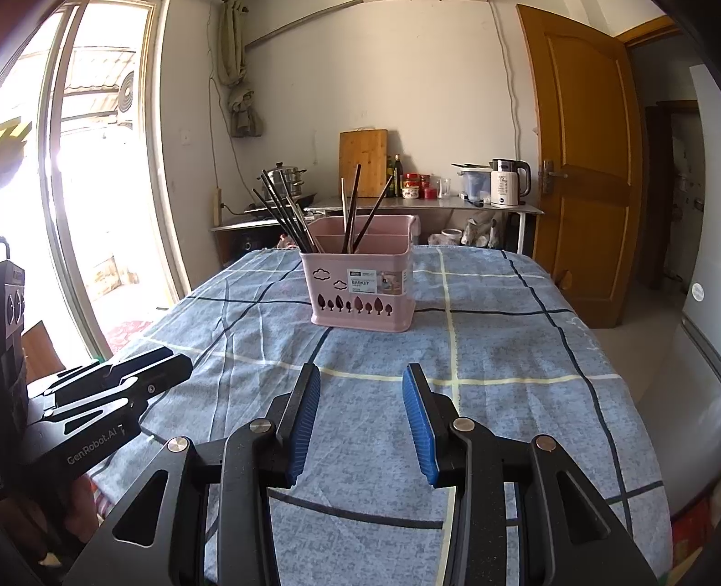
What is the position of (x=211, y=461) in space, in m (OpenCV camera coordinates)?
(-0.044, 0.049, 0.063)

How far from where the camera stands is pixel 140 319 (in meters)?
1.963

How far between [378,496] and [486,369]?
0.185 m

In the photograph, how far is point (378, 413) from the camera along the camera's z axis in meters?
0.253

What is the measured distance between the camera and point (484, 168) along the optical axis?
130.2cm

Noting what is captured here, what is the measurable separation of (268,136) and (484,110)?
4.792 ft

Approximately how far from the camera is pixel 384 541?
137 mm

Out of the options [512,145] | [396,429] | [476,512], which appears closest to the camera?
[476,512]

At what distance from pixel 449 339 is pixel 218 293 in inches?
18.42

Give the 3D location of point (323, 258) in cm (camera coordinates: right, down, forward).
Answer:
(-4.9, -4.5, 36.7)

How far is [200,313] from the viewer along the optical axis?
0.467 m

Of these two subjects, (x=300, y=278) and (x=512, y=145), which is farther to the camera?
(x=512, y=145)

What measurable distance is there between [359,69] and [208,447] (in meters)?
2.001

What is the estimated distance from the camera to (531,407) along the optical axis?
22.6cm

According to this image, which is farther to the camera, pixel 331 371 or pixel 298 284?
pixel 298 284

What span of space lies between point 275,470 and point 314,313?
36.1cm

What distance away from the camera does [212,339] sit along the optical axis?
1.264 feet

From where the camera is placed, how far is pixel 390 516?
156 mm

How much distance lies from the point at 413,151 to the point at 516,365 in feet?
5.302

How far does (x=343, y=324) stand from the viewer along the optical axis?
0.402 meters

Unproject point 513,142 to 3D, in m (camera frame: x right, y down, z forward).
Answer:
(0.954, -0.943, 1.377)

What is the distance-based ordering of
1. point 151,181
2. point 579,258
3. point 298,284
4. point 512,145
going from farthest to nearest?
point 512,145
point 579,258
point 151,181
point 298,284

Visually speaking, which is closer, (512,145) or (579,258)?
(579,258)
